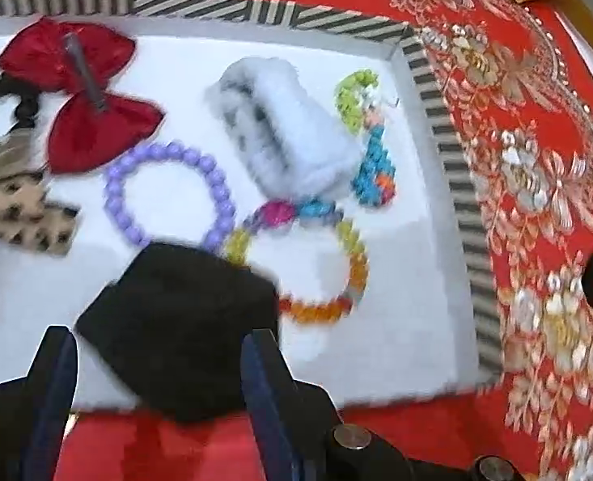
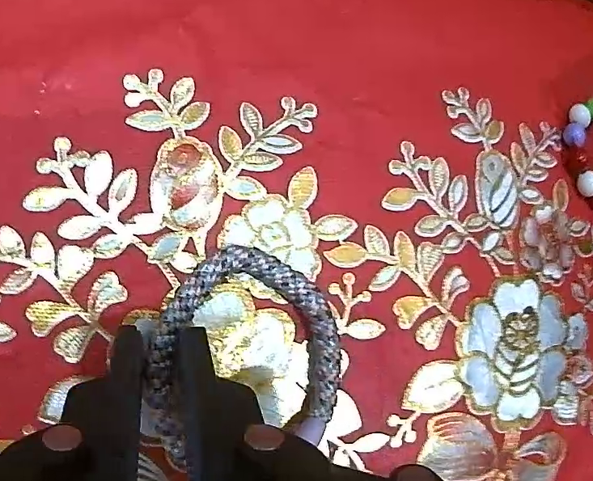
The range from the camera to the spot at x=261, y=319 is 13.5 cm.
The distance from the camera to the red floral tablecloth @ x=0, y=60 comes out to 12.5 cm.
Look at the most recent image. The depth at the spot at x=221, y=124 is 14.0 cm.
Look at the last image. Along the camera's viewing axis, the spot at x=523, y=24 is 18.0 cm out.
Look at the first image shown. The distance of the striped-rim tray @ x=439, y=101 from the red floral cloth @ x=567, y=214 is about 14.0 cm.
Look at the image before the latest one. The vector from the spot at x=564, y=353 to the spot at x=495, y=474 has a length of 25.1 cm.
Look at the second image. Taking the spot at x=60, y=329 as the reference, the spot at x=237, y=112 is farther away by 2.1 cm.
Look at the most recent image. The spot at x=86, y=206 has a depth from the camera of 12.7 cm.
